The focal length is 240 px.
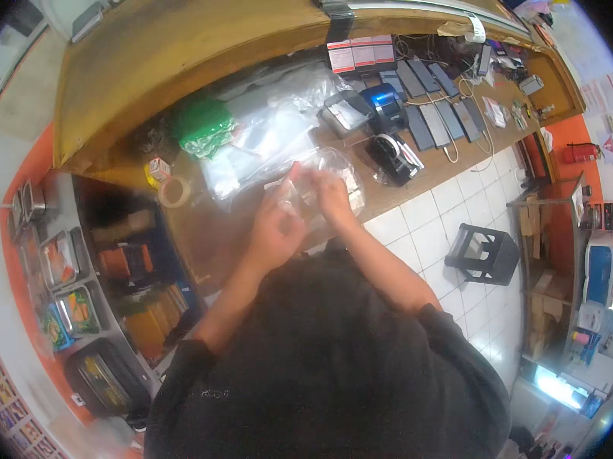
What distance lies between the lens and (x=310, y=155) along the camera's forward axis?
0.64 meters

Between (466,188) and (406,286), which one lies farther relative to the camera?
(466,188)

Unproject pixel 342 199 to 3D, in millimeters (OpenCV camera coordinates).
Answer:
(67, -55, 427)

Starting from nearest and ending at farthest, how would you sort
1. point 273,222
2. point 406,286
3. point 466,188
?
point 273,222
point 406,286
point 466,188

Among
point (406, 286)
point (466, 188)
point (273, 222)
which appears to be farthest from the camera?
point (466, 188)

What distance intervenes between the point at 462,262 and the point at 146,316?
2.18 metres

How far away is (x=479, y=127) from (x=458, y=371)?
93.3 cm

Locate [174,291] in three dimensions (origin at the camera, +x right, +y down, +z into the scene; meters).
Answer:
(-0.815, 0.383, 1.256)

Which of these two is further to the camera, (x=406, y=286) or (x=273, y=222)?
(x=406, y=286)

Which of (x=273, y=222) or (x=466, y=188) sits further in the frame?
(x=466, y=188)

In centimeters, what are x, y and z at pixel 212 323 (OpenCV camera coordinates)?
(-16.2, 16.5, 36.1)

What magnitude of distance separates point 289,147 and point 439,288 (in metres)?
1.71

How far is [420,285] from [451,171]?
565mm

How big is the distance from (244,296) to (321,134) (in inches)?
20.68

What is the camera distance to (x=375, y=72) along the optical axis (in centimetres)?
65.6

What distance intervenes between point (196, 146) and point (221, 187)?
143 mm

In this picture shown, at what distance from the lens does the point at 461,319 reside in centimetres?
169.8

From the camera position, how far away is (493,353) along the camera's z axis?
1862 millimetres

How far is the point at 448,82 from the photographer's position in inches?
27.95

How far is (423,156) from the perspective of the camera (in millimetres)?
703

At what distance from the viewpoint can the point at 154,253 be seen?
1.36 meters

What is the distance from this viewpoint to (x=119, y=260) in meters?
1.09

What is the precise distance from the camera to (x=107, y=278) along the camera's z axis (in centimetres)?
99.5
